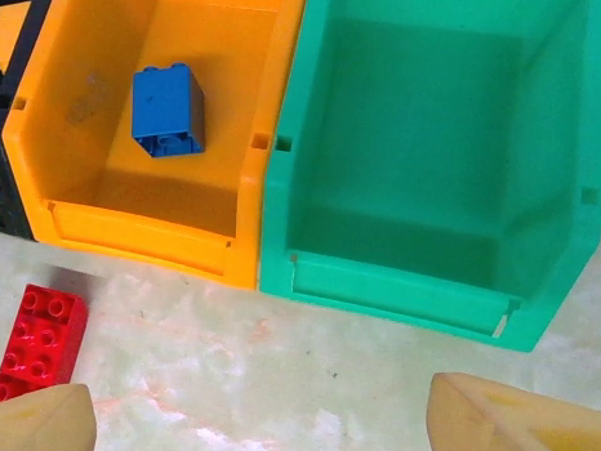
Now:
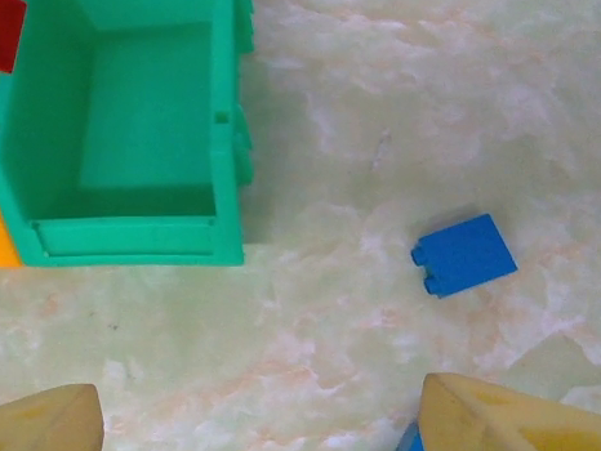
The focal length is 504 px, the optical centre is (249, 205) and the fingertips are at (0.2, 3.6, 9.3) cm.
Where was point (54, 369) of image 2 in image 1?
[258, 404]
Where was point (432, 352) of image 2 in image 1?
out of view
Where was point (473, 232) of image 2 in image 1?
out of view
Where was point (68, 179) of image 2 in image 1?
[307, 194]
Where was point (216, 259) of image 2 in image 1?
[495, 341]
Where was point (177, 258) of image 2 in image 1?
[445, 327]
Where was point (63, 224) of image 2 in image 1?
[323, 261]
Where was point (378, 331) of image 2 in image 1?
out of view
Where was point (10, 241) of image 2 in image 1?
[256, 265]
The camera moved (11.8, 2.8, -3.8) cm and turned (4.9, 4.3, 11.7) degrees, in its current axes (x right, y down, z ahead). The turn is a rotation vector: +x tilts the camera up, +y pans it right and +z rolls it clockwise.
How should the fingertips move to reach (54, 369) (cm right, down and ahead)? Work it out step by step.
In image 1: (258, 404)
Lens distortion: small
With the camera's turn undone = (258, 404) rotated by (-4.9, -4.3, -11.7) degrees = (266, 453)
Shift in x = 266 − 54 = 212 px
Pixels from centre = 266 − 249 = 17 px
Depth = (focal length × move right − pixels from centre × move ahead) / shift = (504 × 11.8 − 17 × (-3.8)) / 212 = (5947.2 − (-64.6)) / 212 = 6011.8 / 212 = 28.4 cm
Right of the camera ≈ -11.1 cm
Down from the camera ≈ 9.3 cm
Offset = (right, down, depth) − fingertips = (-11.1, 9.3, 28.4) − (0.2, 3.6, 9.3) = (-11.3, 5.7, 19.1) cm
Would closing now pinch that exact spot? no
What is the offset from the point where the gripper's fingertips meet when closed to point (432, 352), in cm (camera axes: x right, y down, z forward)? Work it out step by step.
In image 1: out of view, so can't triangulate
Estimated depth ≈ 25.4 cm
Right of the camera = (x − centre x) × depth / focal length = (432 − 249) × 25.4 / 504 = 9.2 cm
Down from the camera = (y − centre y) × depth / focal length = (352 − 205) × 25.4 / 504 = 7.4 cm
Offset = (right, down, depth) − fingertips = (9.2, 7.4, 25.4) − (0.2, 3.6, 9.3) = (9.0, 3.8, 16.1) cm
Would closing now pinch that exact spot? no
